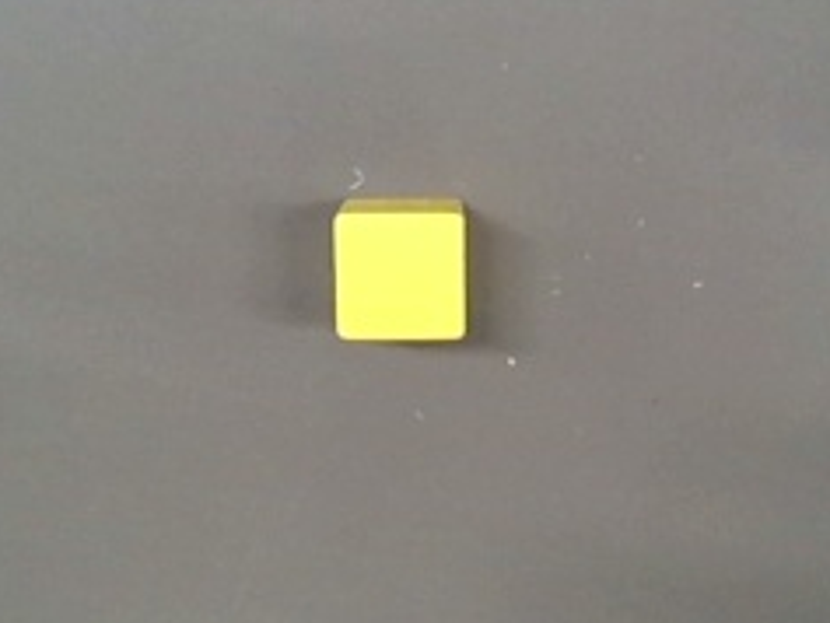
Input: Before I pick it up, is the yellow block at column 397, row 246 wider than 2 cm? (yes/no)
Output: Yes.
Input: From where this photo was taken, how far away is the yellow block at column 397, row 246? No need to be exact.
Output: Approximately 51 cm.
